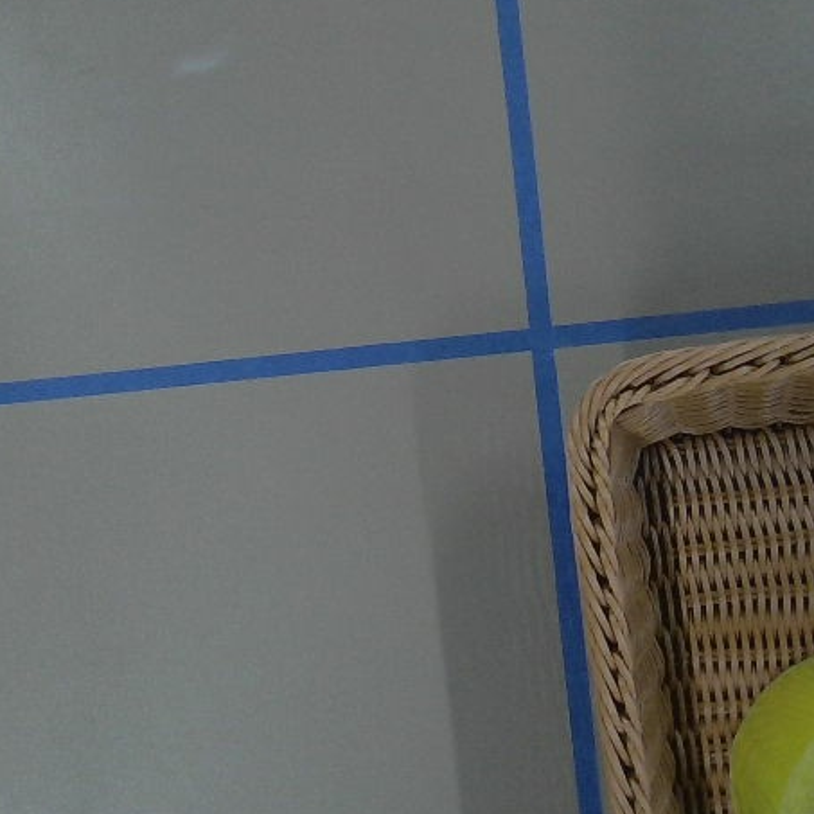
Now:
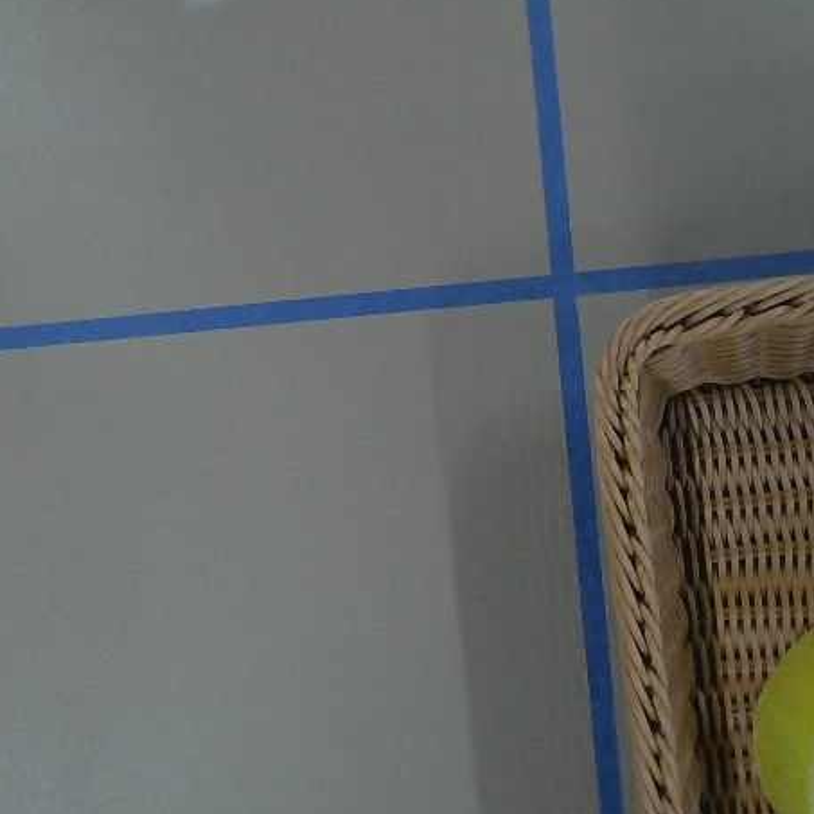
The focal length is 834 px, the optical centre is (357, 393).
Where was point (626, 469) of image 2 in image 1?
[598, 523]
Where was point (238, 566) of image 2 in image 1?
[230, 613]
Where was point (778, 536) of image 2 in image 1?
[751, 581]
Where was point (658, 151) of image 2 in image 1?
[630, 209]
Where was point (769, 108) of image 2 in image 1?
[737, 167]
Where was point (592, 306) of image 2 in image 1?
[568, 358]
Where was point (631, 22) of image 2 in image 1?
[603, 85]
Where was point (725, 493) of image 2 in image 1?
[698, 539]
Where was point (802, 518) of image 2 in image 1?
[774, 563]
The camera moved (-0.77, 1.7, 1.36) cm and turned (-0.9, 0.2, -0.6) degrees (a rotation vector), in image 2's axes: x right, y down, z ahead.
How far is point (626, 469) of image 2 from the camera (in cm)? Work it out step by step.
In image 1: (598, 523)
Lens distortion: small
Corrected for the turn = (598, 523) rotated by (0.9, -0.2, 0.6) degrees = (593, 512)
Shift in y = 512 - 469 = 43 px
Pixels from centre = 512 - 393 = 119 px
Depth = (focal length * move down - pixels from centre * move ahead) / shift = (834 * 1.7 - 119 * 1.36) / 43 = (1417.8 - 161.84) / 43 = 1255.96 / 43 = 29.2 cm
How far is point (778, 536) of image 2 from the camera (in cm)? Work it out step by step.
In image 1: (751, 581)
Lens distortion: small
Corrected for the turn = (751, 581) rotated by (0.9, -0.2, 0.6) degrees = (744, 571)
Shift in y = 571 - 536 = 35 px
Pixels from centre = 571 - 393 = 178 px
Depth = (focal length * move down - pixels from centre * move ahead) / shift = (834 * 1.7 - 178 * 1.36) / 35 = (1417.8 - 242.08) / 35 = 1175.72 / 35 = 33.6 cm
